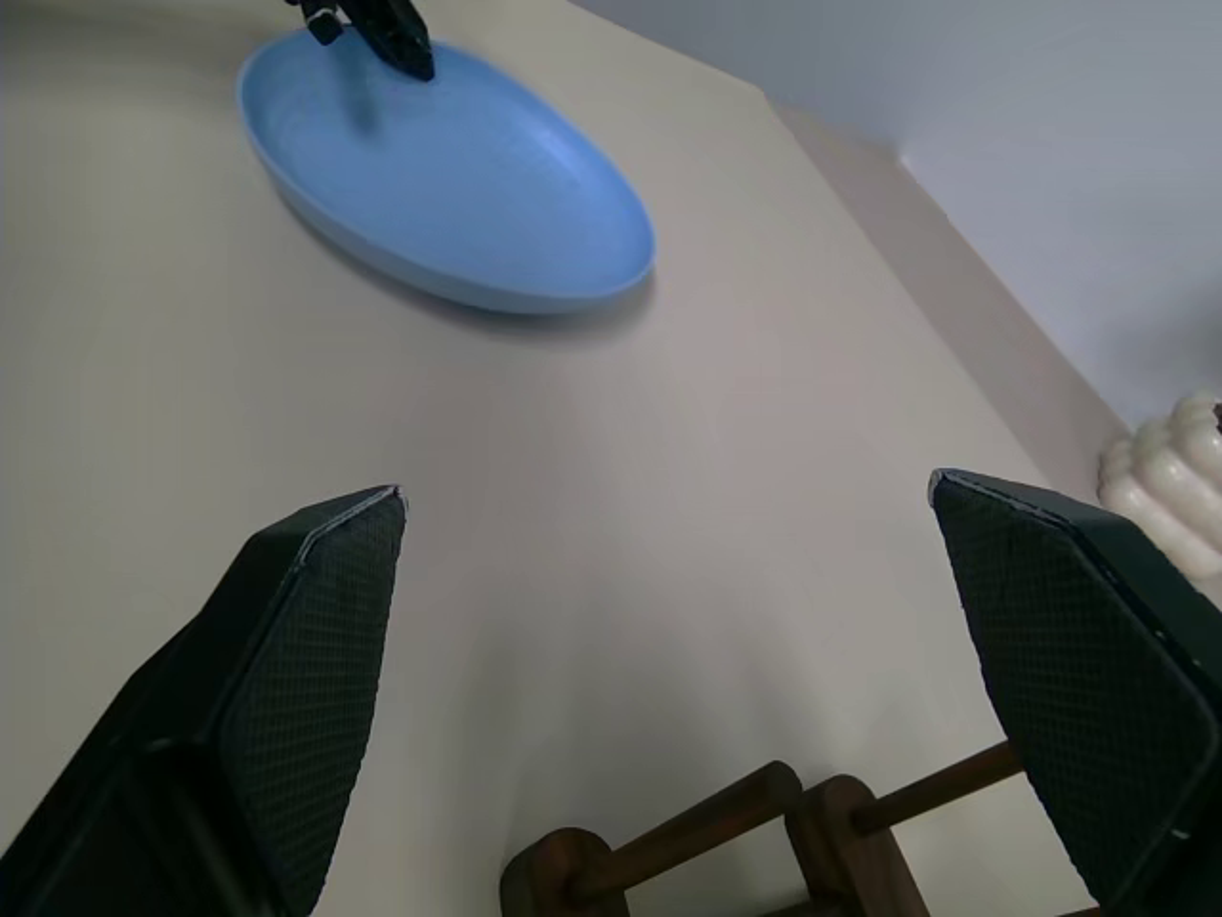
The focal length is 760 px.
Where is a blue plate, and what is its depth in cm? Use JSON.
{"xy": [455, 182], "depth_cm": 34.8}
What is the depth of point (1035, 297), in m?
0.687
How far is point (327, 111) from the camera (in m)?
0.327
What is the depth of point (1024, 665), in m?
0.080
